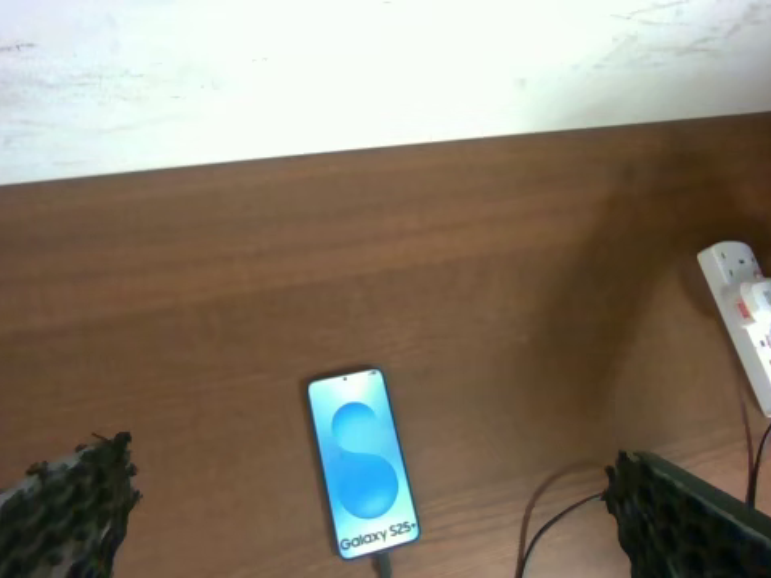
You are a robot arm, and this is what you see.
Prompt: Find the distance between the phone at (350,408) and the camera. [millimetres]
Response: 489 mm from the camera.

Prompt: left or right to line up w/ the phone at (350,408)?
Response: For the phone at (350,408), it's left.

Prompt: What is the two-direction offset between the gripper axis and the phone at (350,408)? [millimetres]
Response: Go 29 mm to the left and 242 mm down.

